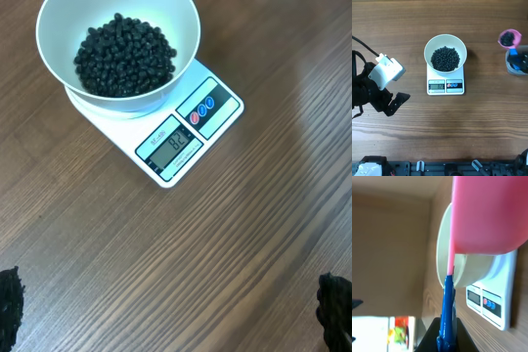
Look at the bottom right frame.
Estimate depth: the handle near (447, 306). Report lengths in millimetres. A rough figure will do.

76

